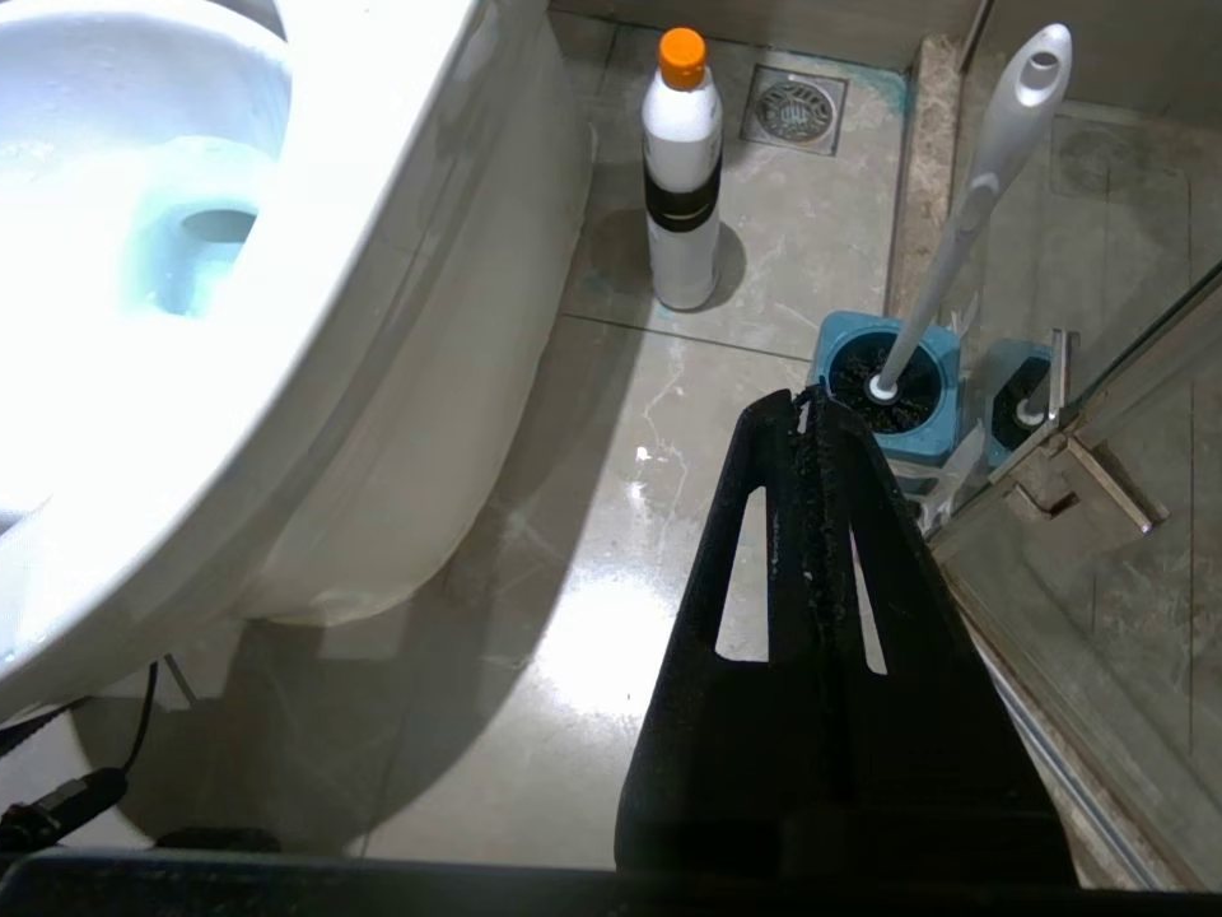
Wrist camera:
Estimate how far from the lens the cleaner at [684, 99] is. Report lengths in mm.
564 millimeters

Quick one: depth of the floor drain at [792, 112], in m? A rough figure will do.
0.86 meters

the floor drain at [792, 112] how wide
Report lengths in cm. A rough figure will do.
10 centimeters

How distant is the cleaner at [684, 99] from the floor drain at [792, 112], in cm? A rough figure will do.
33 centimeters

